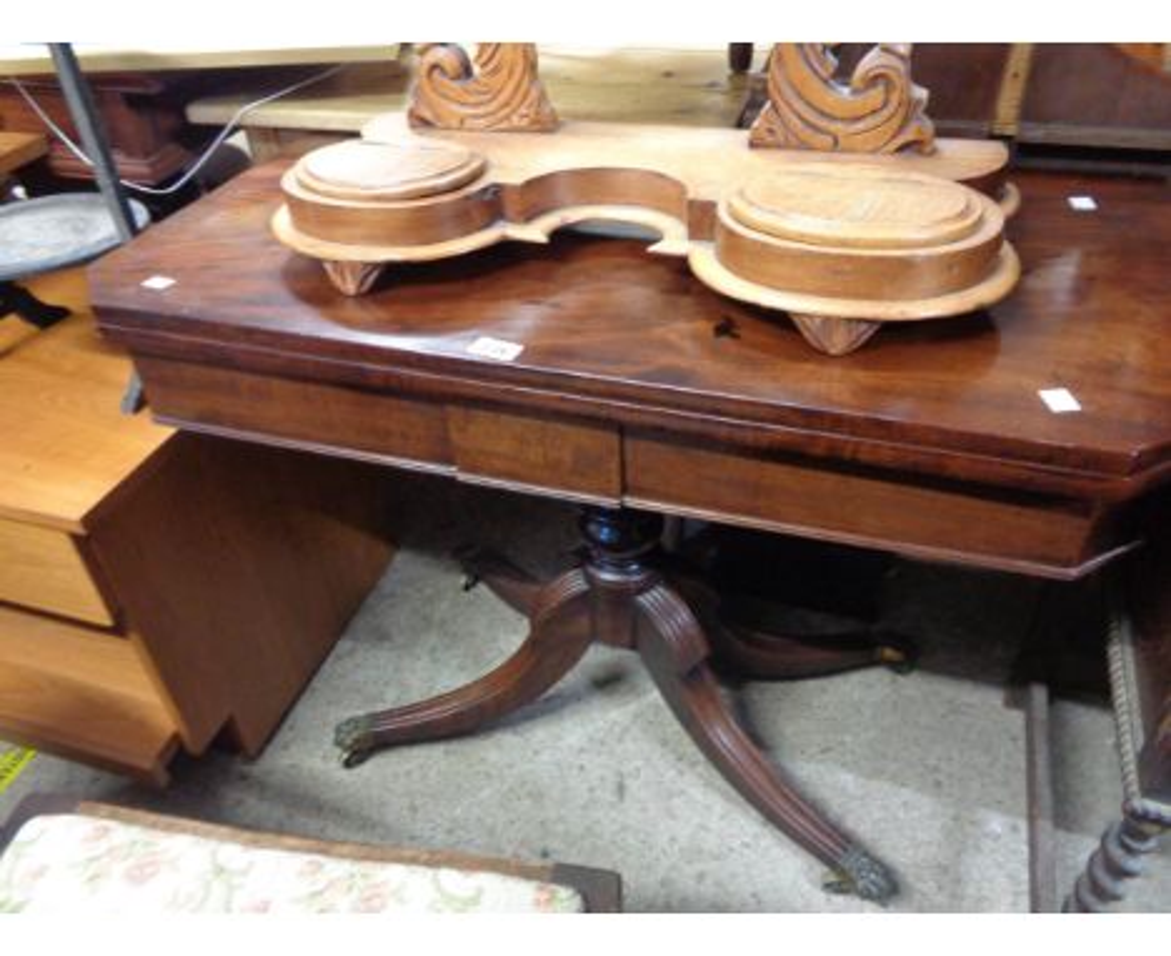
Prompt: Checking: how far is the table pedestal base at (671, 664) from my camera right now? [inches] A rough figure will do. Reply in plain English.
Response: Looking through the camera, the table pedestal base at (671, 664) is about 57 inches away.

Prompt: What is the depth value of the carved scroll ornament at (841, 103)? [inches] A rough figure will do. Reply in plain English.
Response: The carved scroll ornament at (841, 103) appears at a camera distance of 44 inches.

Prompt: What's the depth of the wooden display stand at (704, 191) in this frame? [inches] A rough figure will do. Reply in plain English.
Response: The wooden display stand at (704, 191) appears at a camera distance of 43 inches.

